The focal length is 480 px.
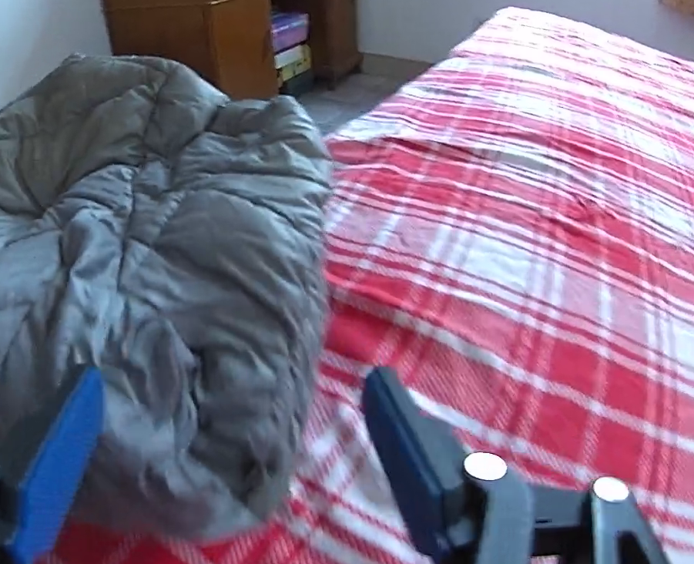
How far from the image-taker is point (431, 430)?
0.297 feet

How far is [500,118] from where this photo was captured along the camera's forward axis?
49.4 centimetres

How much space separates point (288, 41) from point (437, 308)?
6.015 feet

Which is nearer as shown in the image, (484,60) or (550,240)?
(550,240)

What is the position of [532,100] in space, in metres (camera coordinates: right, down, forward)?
(0.252, -0.223, 0.549)

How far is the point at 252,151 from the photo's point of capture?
0.213m

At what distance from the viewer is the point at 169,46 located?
4.674ft

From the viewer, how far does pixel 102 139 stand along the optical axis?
0.235 metres

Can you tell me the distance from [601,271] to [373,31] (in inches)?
90.48

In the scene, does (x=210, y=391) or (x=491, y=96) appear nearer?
(x=210, y=391)

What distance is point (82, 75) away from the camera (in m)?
0.264

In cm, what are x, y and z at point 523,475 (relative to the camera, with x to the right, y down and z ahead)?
(8.8, 9.0, 20.1)

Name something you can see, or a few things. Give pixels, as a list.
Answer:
- grey quilted jacket (120, 250)

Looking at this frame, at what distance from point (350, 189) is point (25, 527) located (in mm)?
333

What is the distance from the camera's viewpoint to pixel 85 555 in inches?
5.52

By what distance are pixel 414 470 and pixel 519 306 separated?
0.217 metres

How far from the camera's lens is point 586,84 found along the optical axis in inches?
25.26

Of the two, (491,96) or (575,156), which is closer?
(575,156)
